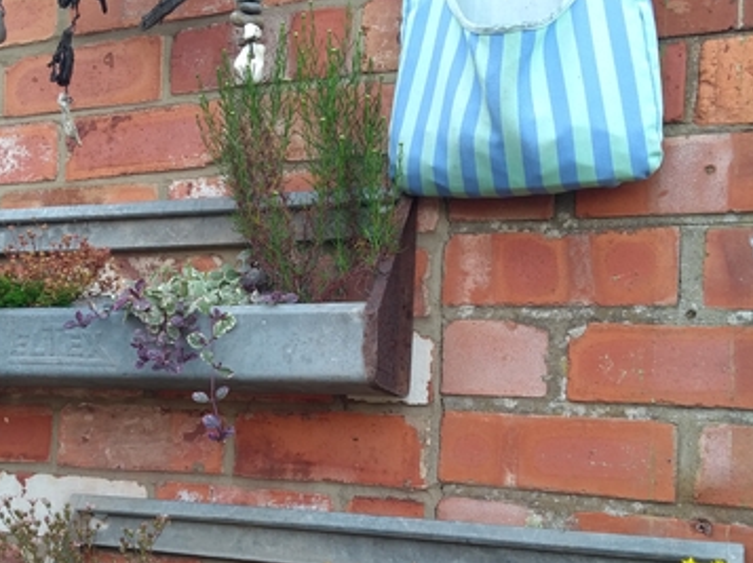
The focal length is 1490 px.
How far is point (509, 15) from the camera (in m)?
1.334
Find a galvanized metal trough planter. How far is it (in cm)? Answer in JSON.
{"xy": [104, 342], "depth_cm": 143.6}
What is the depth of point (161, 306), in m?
1.392
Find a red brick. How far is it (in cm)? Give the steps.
Position in the image: (560, 454)
Opposite edges: (441, 445), (673, 464)
Size in the image = √((673 − 441)² + (464 − 445)²) = 233 px
Real size ≈ 21.6 cm
Depth = focal length × real size / size in the image = 1490 × 21.6 / 233 = 138.1 cm
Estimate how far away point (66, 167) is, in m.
1.637
